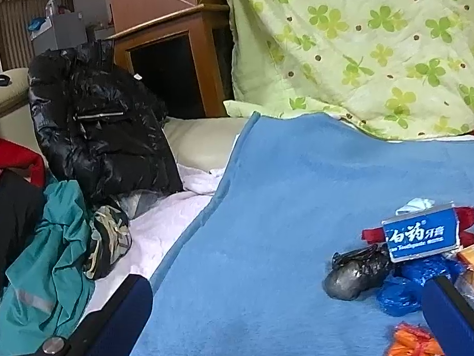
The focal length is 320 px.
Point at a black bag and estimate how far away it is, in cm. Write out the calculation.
Position in the image: (355, 274)
Edges: (322, 282), (393, 264)
Apparent span = √((393 − 322)² + (282 − 264)²) = 73 px
Real span ≈ 9.2 cm
Depth = focal length × real span / apparent span = 320 × 9.2 / 73 = 40.3 cm
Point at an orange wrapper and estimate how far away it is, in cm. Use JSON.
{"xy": [417, 352], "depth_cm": 27.6}
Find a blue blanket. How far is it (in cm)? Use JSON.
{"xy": [286, 246], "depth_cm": 49.7}
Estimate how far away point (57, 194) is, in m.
0.532
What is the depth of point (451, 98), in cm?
86.4
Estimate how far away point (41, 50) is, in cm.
288.2
